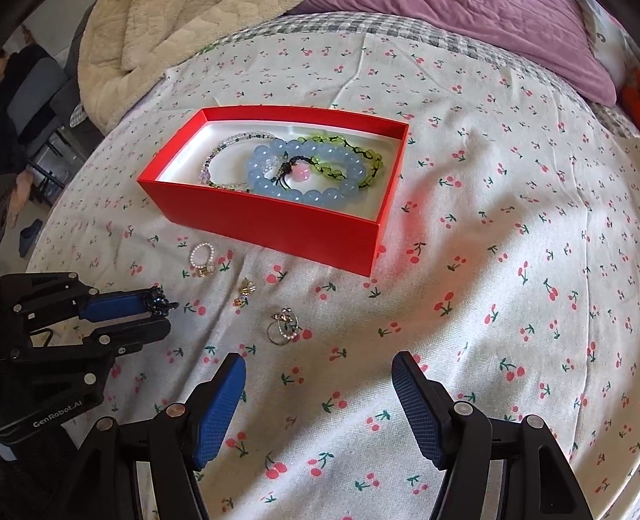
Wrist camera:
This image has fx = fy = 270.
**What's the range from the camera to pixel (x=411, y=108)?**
23.0 centimetres

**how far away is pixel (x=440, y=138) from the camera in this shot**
21.2 centimetres

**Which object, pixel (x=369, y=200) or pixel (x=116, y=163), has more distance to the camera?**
pixel (x=116, y=163)

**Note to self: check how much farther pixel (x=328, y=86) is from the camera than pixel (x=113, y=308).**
13.1 centimetres

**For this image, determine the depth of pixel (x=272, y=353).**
15.3 centimetres

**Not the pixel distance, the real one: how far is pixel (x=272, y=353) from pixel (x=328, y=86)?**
28.8 centimetres

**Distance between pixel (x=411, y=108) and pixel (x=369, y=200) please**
16.2 centimetres

